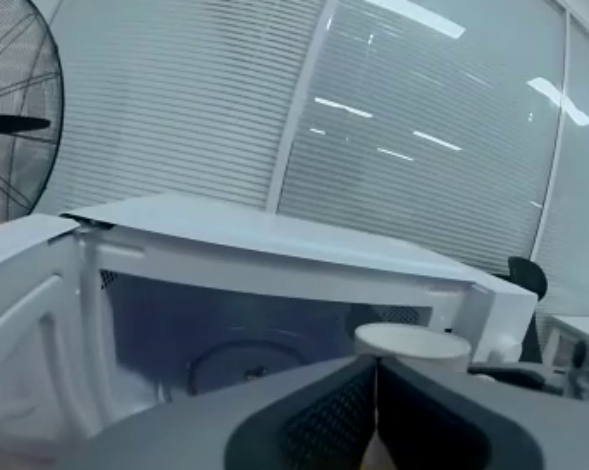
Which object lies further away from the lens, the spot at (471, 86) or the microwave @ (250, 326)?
the spot at (471, 86)
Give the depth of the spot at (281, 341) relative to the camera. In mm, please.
about 428 mm
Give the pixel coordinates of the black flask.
I don't see any black flask in this image.
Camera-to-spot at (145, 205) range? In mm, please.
about 247 mm
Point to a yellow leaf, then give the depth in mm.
This image doesn't seem to have a yellow leaf in it.
